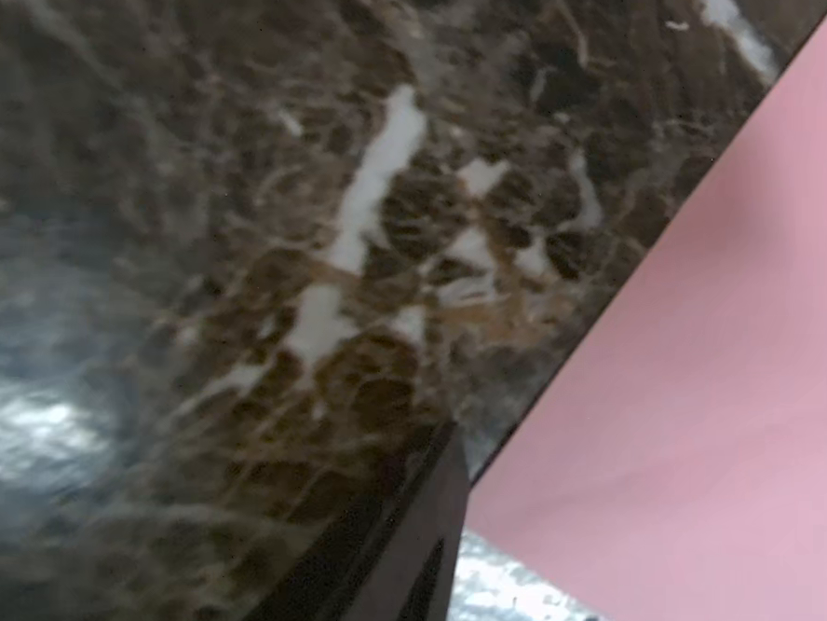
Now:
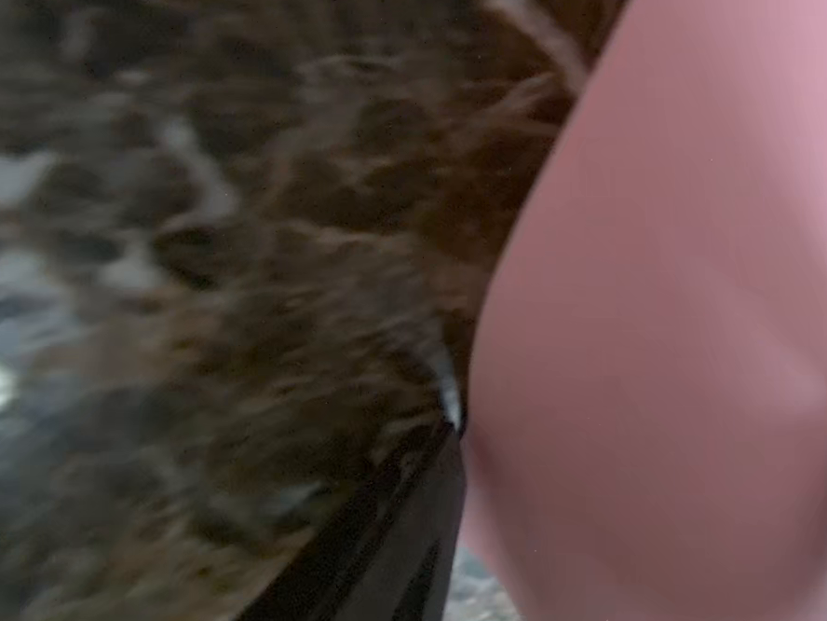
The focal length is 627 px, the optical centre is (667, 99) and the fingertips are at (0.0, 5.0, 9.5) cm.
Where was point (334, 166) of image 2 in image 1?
[661, 201]
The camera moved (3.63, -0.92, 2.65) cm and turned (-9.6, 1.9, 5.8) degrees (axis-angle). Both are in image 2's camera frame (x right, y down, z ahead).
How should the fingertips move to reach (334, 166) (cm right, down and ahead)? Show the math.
Match in image 1: (661, 201)
Lens distortion: small
Without the rotation = (661, 201) rotated by (9.6, -1.9, -5.8) degrees = (645, 96)
Shift in x = 645 − 334 = 311 px
Pixels from centre = 645 − 667 = -22 px
Depth = (focal length × move right − pixels from centre × move ahead) / shift = (627 × 3.63 − (-22) × 2.65) / 311 = (2276.01 − (-58.3)) / 311 = 2334.31 / 311 = 7.5 cm
Right of the camera = (x − centre x) × depth / focal length = (334 − 667) × 7.5 / 627 = -4.0 cm
Down from the camera = (y − centre y) × depth / focal length = (166 − 99) × 7.5 / 627 = 0.8 cm
From the fingertips = (right, down, depth) − fingertips = (-4.0, 0.8, 7.5) − (0.0, 5.0, 9.5) = (-4.0, -4.2, -2.0) cm
Is that point where the fingertips would close? no
